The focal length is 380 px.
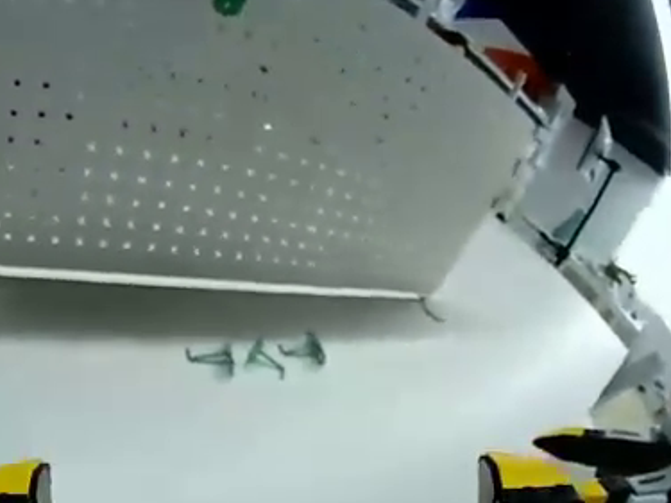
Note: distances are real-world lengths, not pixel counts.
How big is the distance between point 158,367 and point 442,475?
0.323 metres

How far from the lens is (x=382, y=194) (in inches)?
18.73

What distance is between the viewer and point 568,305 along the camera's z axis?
4.318ft

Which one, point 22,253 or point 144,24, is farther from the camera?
point 22,253

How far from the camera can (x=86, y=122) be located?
10.12 inches

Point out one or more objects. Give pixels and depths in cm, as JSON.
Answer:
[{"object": "white perforated mounting plate", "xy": [220, 135], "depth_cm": 33.0}, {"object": "round white table", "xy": [220, 493], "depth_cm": 23.9}]

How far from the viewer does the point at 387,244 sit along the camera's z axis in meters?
0.541

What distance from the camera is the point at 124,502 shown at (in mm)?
193

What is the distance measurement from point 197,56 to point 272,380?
31.3 centimetres

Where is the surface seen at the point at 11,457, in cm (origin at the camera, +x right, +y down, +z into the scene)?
(-22.4, 14.5, 16.5)

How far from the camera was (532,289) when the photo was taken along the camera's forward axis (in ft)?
3.897

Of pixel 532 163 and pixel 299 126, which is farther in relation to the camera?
pixel 532 163

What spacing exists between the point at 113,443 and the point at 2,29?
34.4cm

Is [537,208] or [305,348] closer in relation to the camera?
[305,348]

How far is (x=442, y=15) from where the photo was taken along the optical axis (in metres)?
2.441

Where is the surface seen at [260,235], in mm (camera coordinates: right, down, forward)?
(-85, -19, 425)

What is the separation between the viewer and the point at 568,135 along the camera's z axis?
407.4 cm

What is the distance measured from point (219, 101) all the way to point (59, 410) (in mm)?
297
